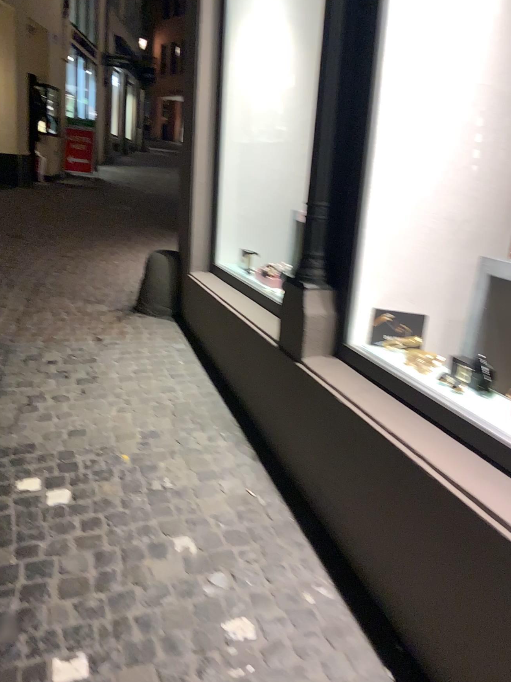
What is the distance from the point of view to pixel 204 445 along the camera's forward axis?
2.85m

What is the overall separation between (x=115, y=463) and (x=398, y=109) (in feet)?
5.90

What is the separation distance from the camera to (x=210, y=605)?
188cm

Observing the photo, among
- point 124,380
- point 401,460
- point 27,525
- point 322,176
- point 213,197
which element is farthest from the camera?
point 213,197

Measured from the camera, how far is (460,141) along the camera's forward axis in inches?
94.3

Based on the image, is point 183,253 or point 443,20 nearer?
point 443,20

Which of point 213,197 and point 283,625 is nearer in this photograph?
point 283,625

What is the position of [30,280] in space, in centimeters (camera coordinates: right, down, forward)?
(-175, -47, 488)

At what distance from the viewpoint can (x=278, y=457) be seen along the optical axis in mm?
2734

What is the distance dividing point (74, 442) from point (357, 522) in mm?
1379

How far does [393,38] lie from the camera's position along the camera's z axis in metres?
2.24

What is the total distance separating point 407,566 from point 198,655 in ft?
2.07

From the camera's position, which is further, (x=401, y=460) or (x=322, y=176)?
(x=322, y=176)

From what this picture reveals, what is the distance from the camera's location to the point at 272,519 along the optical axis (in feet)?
7.67

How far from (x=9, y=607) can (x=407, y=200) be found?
195cm

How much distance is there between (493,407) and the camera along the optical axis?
196cm

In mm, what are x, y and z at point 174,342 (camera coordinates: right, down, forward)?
(-532, 8, 4136)

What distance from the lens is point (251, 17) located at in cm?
398

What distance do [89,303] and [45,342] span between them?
0.73 meters

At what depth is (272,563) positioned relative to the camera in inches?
82.4

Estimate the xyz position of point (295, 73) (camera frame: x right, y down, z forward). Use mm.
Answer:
(267, -1770, 4157)

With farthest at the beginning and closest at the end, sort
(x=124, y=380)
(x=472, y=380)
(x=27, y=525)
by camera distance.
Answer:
(x=124, y=380) → (x=472, y=380) → (x=27, y=525)

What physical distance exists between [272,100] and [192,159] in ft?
2.14
